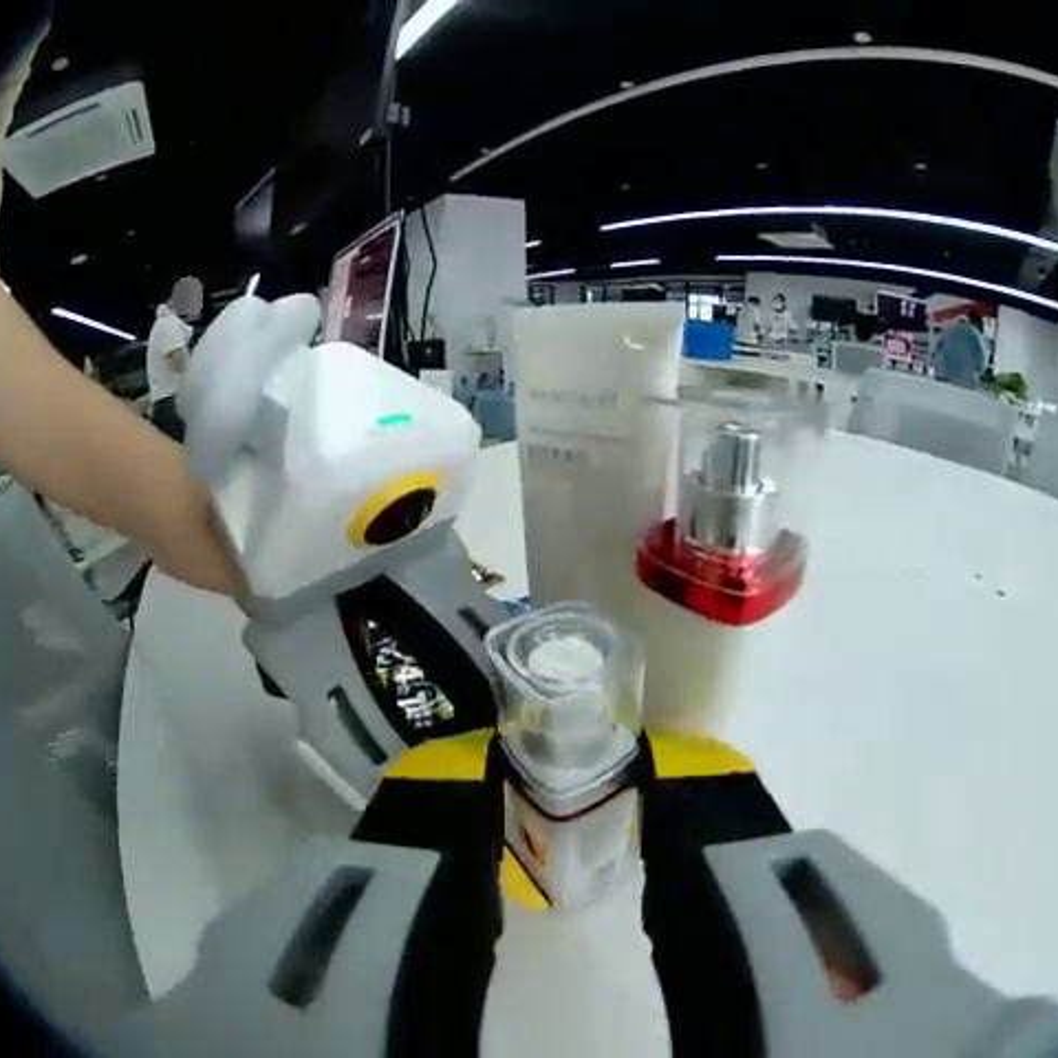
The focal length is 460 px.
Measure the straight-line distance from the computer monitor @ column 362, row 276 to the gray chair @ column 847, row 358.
roughly 319.0 centimeters

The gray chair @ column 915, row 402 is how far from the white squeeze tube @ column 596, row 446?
roughly 113.4 centimeters

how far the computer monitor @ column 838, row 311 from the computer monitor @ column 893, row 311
roughly 68.5 centimeters

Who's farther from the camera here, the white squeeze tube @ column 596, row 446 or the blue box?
the blue box

